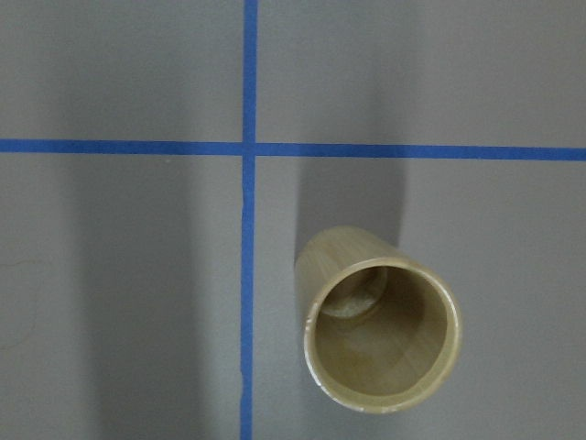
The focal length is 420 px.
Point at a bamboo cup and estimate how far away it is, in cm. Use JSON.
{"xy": [380, 335], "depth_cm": 29.4}
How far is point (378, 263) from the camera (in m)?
0.211
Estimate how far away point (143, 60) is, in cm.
31.7
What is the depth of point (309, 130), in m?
0.328
